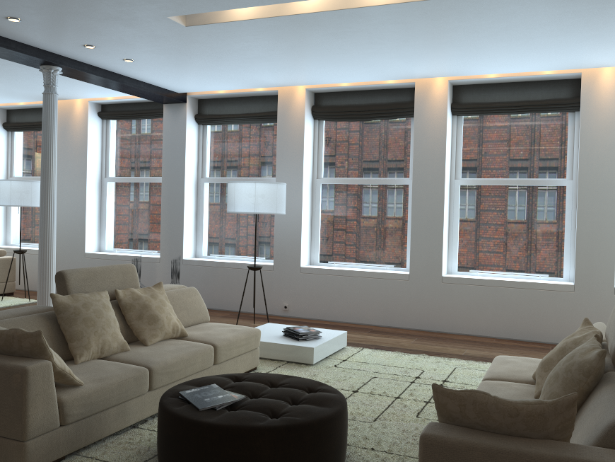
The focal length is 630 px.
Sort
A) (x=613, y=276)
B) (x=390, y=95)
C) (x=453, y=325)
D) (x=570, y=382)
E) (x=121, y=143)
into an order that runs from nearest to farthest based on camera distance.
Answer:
(x=570, y=382) → (x=613, y=276) → (x=453, y=325) → (x=390, y=95) → (x=121, y=143)

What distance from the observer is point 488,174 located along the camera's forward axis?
25.0ft

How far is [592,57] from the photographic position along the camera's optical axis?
620cm

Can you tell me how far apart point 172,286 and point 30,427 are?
2528 millimetres

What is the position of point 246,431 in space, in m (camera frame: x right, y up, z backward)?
(-0.29, -0.96, -3.02)

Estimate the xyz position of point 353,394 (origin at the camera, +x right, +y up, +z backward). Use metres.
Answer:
(0.35, -1.23, -4.76)

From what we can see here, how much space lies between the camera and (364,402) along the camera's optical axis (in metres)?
4.60

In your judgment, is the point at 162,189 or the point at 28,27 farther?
the point at 162,189

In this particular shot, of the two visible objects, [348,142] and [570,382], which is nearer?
[570,382]

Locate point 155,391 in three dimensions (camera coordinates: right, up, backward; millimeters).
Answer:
(-988, -1045, -4086)

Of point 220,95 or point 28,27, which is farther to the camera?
point 220,95

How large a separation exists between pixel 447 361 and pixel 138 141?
236 inches

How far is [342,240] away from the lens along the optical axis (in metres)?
8.34

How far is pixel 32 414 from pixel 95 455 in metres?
0.50

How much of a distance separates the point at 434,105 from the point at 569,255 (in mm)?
2333

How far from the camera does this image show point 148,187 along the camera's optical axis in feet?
31.3

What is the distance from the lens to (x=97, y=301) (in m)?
4.29

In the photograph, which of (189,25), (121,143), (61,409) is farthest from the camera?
(121,143)

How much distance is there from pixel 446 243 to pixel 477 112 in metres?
1.62

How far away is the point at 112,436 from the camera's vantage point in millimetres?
3748

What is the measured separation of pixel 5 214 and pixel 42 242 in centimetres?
454

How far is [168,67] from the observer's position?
23.3ft

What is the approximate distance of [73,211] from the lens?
970 centimetres
